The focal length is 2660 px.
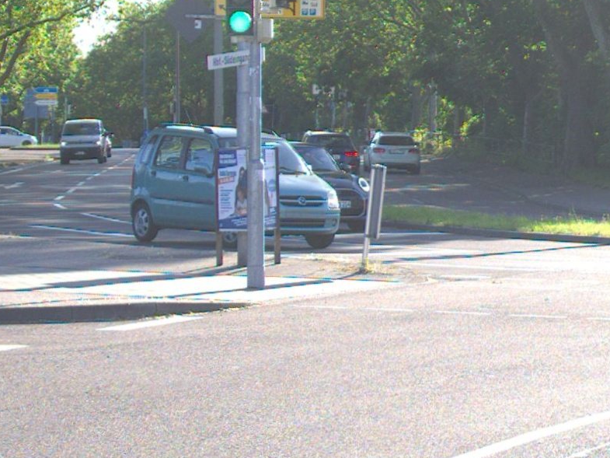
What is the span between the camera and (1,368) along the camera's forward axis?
16603 millimetres

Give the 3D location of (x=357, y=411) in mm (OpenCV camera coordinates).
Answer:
(273, 950, 13987)

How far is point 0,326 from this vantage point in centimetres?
2021

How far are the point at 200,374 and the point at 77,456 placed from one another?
4072 millimetres

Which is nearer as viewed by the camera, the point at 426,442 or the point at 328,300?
the point at 426,442

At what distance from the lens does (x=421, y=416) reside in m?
13.7

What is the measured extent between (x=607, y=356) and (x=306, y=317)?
4.18 metres

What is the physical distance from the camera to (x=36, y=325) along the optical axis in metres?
20.3

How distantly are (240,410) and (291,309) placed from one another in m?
7.82

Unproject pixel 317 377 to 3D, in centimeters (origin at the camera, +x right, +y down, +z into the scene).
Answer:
(7, 89, 1609)

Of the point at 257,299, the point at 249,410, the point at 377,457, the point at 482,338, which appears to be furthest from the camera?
the point at 257,299

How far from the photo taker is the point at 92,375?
16.1m

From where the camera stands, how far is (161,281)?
24.9 metres

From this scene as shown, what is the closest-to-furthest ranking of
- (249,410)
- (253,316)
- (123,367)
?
(249,410) < (123,367) < (253,316)

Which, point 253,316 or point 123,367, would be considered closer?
point 123,367

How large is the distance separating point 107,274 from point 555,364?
392 inches

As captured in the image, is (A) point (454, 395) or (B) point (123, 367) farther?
(B) point (123, 367)

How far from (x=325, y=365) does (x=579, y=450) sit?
4691 mm

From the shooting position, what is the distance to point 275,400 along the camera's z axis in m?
14.6

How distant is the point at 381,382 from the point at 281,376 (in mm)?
818

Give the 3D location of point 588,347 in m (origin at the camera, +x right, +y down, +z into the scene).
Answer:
(1.92, 0.80, 18.04)

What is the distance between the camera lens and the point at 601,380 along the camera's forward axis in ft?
51.7

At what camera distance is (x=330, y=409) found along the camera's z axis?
1418 centimetres
